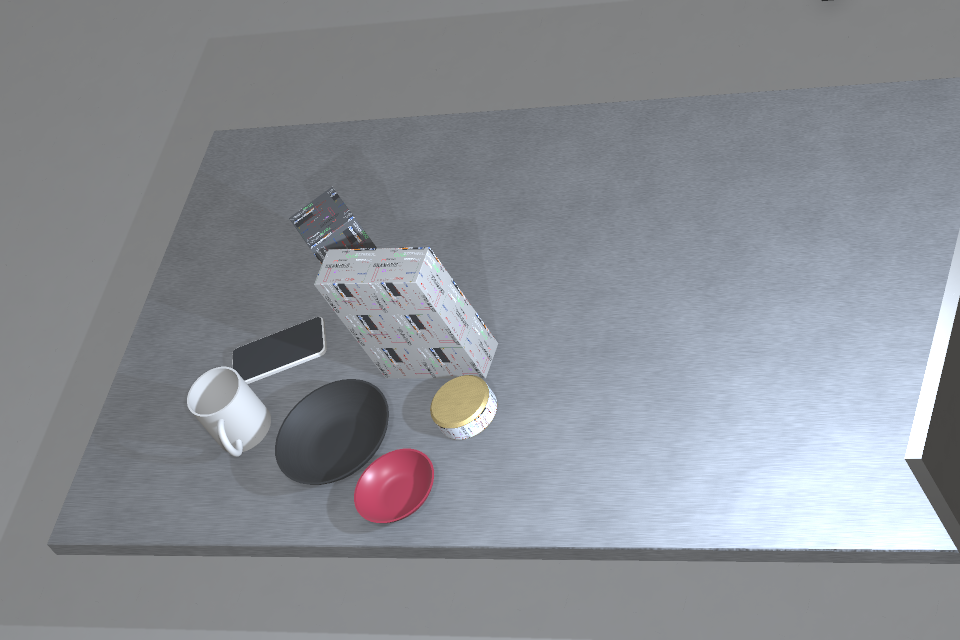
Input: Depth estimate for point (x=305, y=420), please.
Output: 4.21 m
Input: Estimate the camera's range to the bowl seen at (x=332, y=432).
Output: 4.19 m
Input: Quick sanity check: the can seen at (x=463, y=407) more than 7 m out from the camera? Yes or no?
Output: no
